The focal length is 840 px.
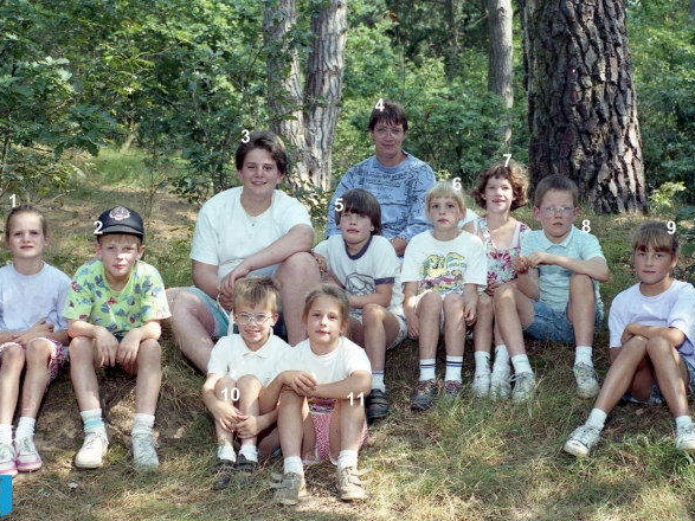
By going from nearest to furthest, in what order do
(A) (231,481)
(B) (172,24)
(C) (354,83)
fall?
1. (A) (231,481)
2. (B) (172,24)
3. (C) (354,83)

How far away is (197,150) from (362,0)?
57.4 feet

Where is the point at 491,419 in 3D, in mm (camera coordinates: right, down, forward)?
(732, 807, 4232)

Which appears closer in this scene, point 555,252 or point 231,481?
point 231,481

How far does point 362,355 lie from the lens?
3.98 metres

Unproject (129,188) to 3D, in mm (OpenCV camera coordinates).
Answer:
(-2256, -742, 8664)

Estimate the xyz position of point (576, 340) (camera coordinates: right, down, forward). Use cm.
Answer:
(122, 43, 446)

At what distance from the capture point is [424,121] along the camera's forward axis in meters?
11.3

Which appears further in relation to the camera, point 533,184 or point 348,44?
point 348,44

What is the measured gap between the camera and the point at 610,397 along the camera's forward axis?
4023 millimetres

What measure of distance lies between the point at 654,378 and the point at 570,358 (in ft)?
2.30

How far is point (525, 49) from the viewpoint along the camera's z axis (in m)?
6.78

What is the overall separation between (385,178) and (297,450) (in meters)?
2.05

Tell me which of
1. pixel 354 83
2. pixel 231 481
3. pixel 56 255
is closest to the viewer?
pixel 231 481

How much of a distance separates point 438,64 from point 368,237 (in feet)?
51.8

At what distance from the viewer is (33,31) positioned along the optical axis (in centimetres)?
592

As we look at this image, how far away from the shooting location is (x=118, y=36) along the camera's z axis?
6.54m

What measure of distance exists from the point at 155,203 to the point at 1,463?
4.98 m

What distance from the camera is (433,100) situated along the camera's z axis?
11894 mm

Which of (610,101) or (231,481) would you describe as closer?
(231,481)

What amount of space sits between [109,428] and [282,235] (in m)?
1.38

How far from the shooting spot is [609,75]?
632 centimetres

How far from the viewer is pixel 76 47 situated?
616 cm
